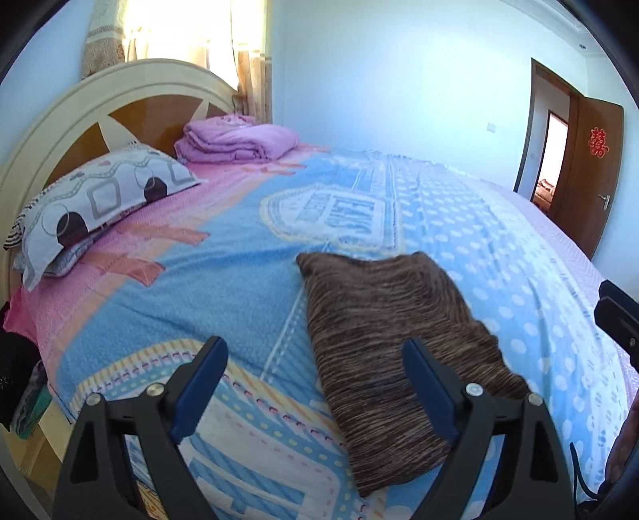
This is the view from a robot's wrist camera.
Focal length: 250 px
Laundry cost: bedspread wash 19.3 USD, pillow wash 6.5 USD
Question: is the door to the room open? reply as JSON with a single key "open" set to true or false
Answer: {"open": true}

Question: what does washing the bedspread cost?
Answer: Washing the bedspread costs 19.3 USD.

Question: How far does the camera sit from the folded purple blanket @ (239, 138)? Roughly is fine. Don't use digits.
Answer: eight hundred sixty-seven millimetres

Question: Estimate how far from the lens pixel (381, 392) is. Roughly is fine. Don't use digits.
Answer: one hundred eighty-four millimetres

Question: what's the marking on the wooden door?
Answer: a red cut-out style decoration

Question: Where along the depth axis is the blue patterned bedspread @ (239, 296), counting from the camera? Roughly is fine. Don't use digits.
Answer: two hundred ninety-seven millimetres

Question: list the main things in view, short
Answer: bed, pillow, folded blanket, brown fabric item, curtains, door, gripper

